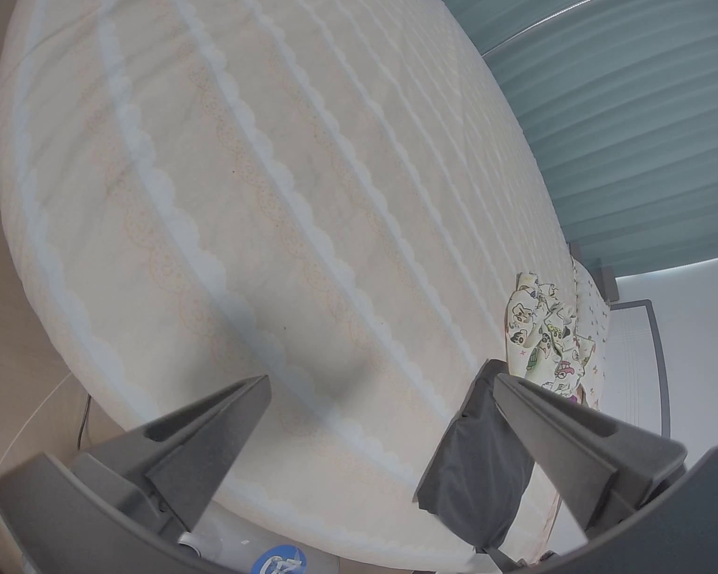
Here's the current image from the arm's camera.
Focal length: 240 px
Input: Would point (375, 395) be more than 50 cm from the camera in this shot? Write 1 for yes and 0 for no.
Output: 0
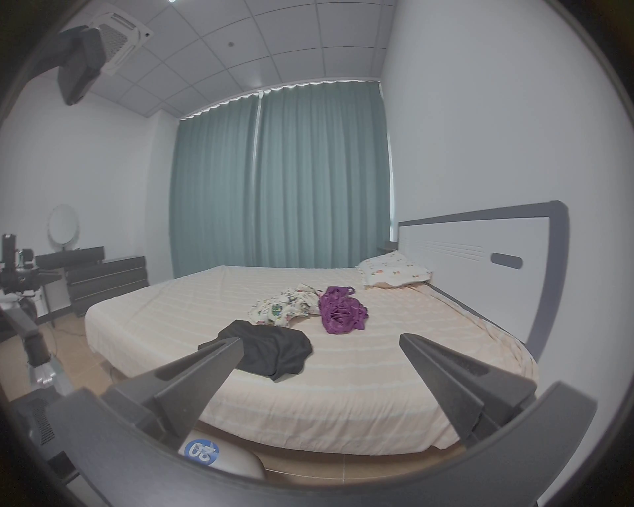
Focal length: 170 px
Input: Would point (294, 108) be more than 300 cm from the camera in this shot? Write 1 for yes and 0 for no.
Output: 0
